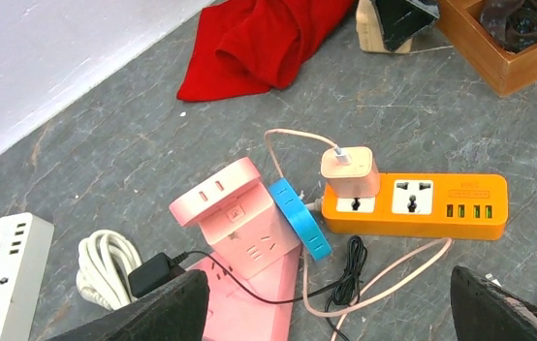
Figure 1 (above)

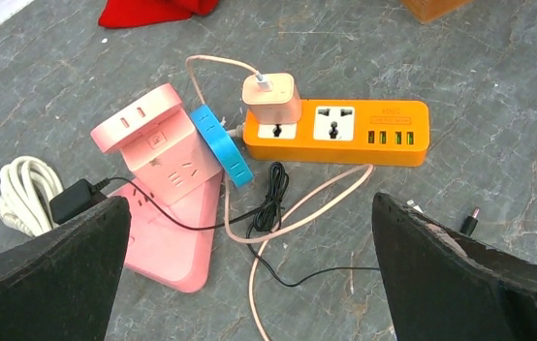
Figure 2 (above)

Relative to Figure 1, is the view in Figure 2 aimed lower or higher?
lower

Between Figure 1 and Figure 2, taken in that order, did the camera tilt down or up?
down

